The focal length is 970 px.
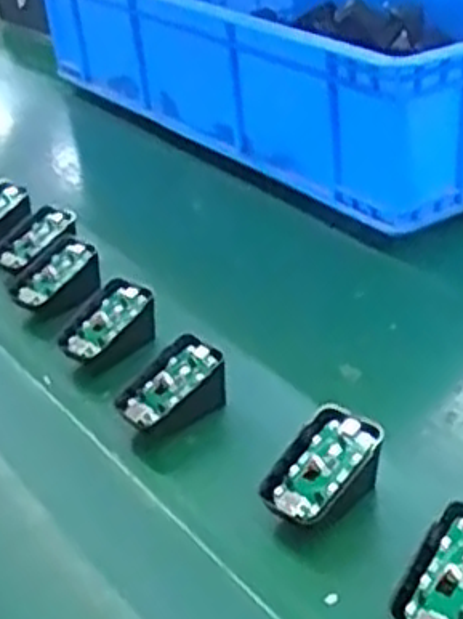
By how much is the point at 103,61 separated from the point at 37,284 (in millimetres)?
517

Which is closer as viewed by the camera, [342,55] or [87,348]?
[87,348]

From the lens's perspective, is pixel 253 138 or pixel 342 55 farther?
pixel 253 138

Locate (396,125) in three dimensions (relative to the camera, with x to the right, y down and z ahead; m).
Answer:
(0.129, -0.143, 0.757)

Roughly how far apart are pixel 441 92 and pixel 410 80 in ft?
0.100

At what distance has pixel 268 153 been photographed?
36.51 inches

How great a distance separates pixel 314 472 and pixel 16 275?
0.363 metres

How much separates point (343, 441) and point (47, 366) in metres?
0.266

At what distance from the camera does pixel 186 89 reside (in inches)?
39.49

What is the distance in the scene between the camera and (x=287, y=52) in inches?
32.41

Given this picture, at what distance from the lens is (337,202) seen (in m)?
0.803

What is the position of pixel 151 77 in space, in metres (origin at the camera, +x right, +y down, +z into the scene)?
(-0.086, -0.250, 1.057)

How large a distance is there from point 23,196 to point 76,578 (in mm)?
455

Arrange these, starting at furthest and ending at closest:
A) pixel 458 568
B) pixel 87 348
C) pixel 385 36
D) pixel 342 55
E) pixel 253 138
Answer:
pixel 385 36, pixel 253 138, pixel 342 55, pixel 87 348, pixel 458 568

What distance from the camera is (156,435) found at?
1.981 feet

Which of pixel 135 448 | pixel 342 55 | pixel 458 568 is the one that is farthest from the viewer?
pixel 342 55

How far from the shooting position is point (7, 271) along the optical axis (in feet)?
2.653

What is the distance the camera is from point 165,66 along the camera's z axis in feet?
3.385

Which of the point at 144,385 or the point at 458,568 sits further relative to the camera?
the point at 144,385

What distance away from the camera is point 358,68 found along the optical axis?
0.750 metres

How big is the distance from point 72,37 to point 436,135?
0.587 meters

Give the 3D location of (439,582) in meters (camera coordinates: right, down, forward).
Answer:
(0.097, 0.128, 0.450)

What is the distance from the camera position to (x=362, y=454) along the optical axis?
0.533 metres
